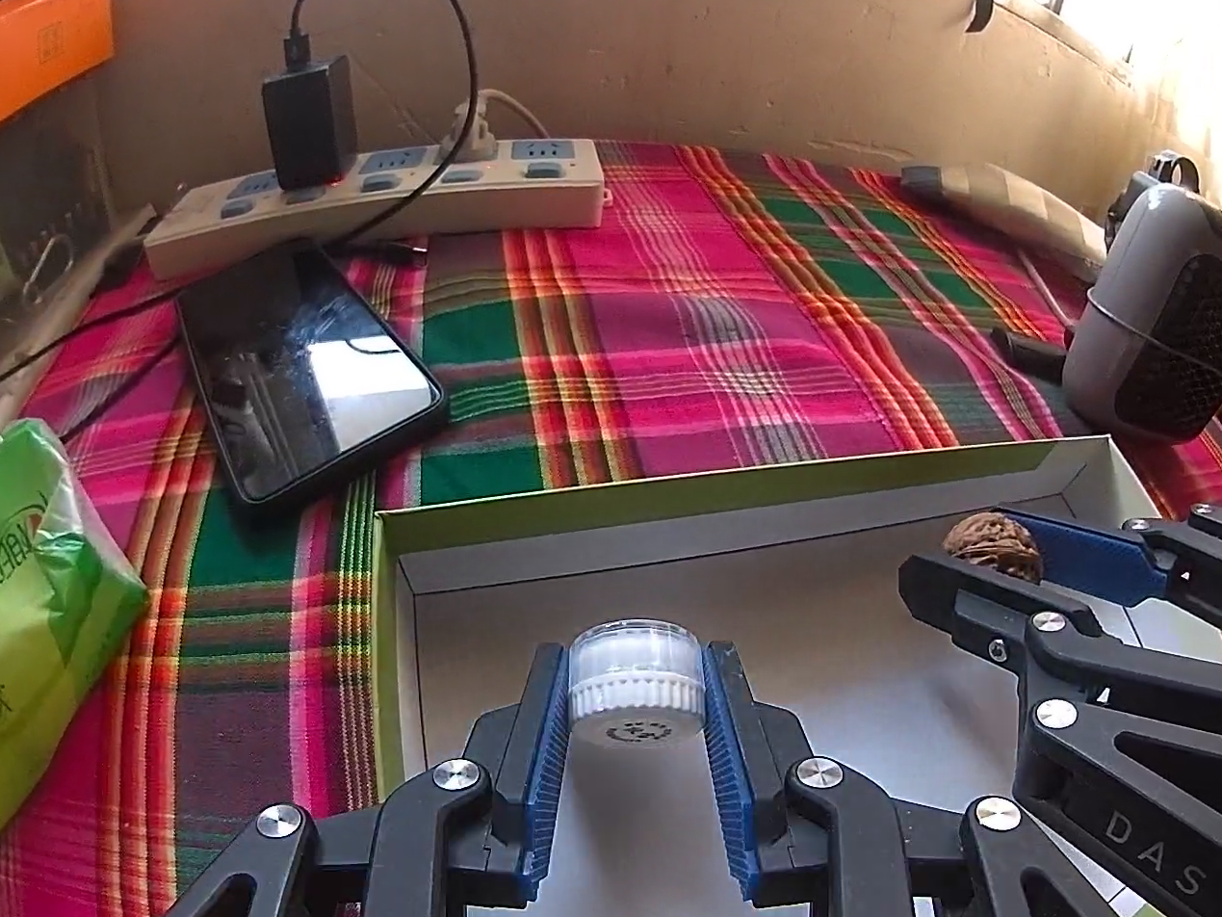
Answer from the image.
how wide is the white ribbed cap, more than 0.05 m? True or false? False
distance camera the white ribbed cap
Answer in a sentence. The white ribbed cap appears at a camera distance of 0.104 m.
